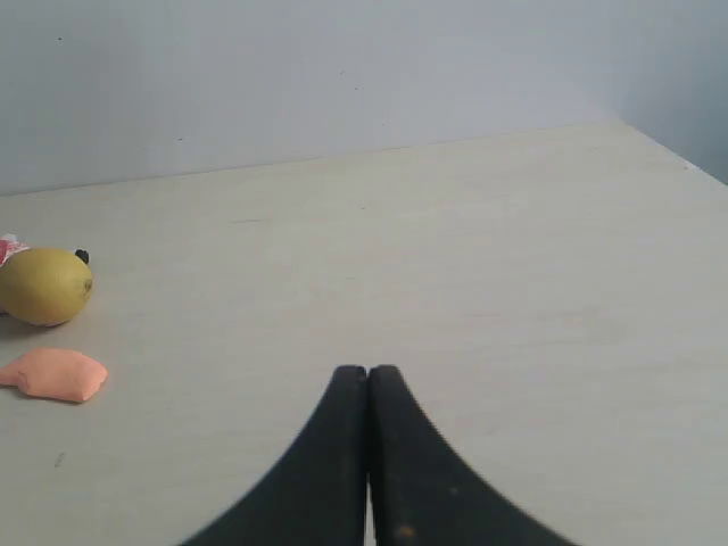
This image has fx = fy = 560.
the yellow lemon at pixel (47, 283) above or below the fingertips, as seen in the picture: above
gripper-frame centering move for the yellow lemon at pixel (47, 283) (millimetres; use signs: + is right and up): (-227, -92)
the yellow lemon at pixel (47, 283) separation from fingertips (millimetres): 371
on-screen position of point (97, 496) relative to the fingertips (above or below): below
